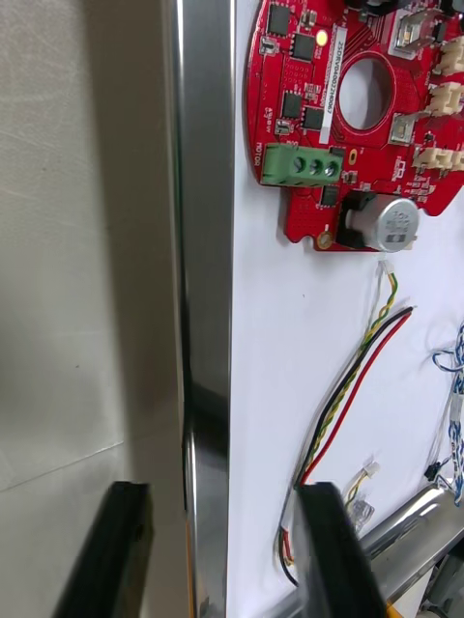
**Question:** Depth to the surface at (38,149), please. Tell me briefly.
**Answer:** Around 7.8cm.

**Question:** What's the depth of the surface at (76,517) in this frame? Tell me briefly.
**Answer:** Roughly 11.9cm.

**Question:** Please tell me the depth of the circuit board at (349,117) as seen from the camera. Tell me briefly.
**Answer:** It's roughly 11.7cm from the lens.

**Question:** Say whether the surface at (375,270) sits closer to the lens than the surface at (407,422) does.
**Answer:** Yes

